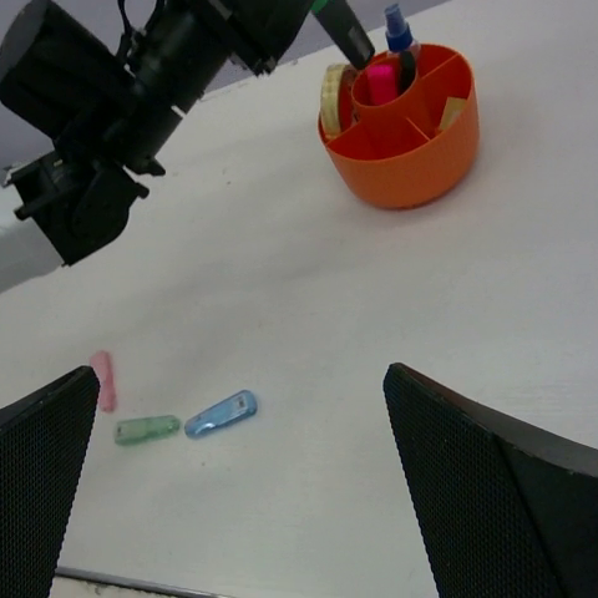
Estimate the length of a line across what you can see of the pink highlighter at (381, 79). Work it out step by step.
True size ≈ 3.4 cm
Opposite edges: (378, 64), (386, 102)
Size in the image = √((386 - 378)² + (102 - 64)²) = 39 px
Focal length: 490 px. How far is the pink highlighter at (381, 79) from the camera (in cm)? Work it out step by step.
Depth = focal length × true size / size in the image = 490 × 3.4 / 39 = 42.7 cm
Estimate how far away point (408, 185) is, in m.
0.473
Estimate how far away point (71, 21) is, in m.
0.289
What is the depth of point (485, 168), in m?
0.498
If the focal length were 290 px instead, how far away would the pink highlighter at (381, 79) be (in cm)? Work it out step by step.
Depth = focal length × true size / size in the image = 290 × 3.4 / 39 = 25.3 cm
